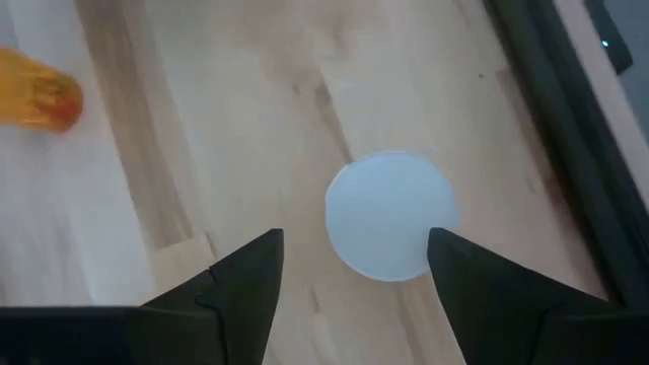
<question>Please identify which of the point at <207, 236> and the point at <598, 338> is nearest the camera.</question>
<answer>point at <598, 338></answer>
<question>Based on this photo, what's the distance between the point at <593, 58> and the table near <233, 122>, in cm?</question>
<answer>18.9</answer>
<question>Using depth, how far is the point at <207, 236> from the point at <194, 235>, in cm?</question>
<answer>0.8</answer>
